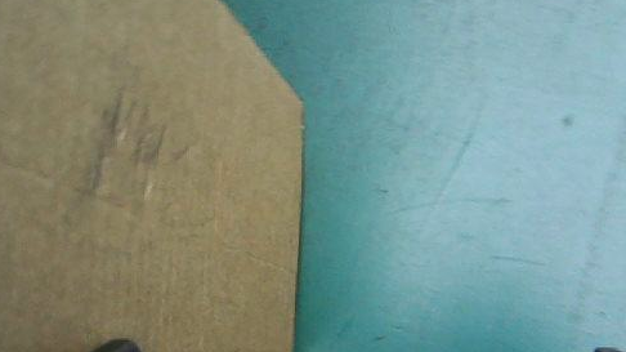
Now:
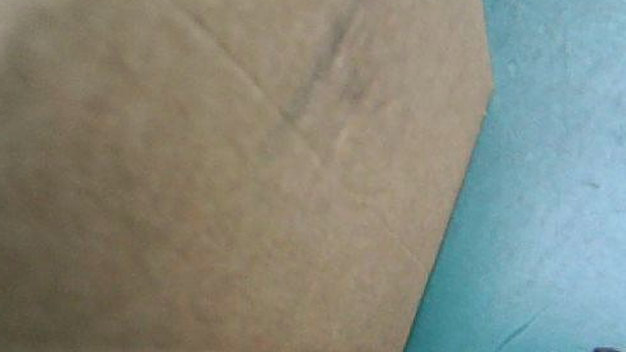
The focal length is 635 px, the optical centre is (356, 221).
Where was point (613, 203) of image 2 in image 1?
[401, 203]
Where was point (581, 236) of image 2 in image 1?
[381, 236]
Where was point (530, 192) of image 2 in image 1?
[335, 207]
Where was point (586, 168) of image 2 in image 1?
[375, 178]
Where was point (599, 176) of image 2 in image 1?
[386, 183]
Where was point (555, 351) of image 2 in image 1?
[378, 335]
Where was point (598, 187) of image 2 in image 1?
[387, 193]
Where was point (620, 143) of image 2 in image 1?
[397, 153]
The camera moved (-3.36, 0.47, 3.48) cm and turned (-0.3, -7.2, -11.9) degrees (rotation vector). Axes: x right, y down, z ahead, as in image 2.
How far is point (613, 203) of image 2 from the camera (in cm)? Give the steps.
In image 1: (401, 203)
Lens distortion: small
Corrected for the turn = (401, 203) rotated by (0.3, 7.2, 11.9) degrees = (485, 218)
Shift in x = 485 - 613 = -128 px
Pixels from centre = 485 - 356 = 129 px
Depth = (focal length × move right - pixels from centre × move ahead) / shift = (635 × (-3.36) - 129 × 3.48) / (-128) = (-2133.6 - 448.92) / (-128) = -2582.52 / (-128) = 20.2 cm
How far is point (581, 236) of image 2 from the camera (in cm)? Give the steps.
In image 1: (381, 236)
Lens distortion: small
Corrected for the turn = (381, 236) rotated by (0.3, 7.2, 11.9) degrees = (458, 246)
Shift in x = 458 - 581 = -123 px
Pixels from centre = 458 - 356 = 102 px
Depth = (focal length × move right - pixels from centre × move ahead) / shift = (635 × (-3.36) - 102 × 3.48) / (-123) = (-2133.6 - 354.96) / (-123) = -2488.56 / (-123) = 20.2 cm
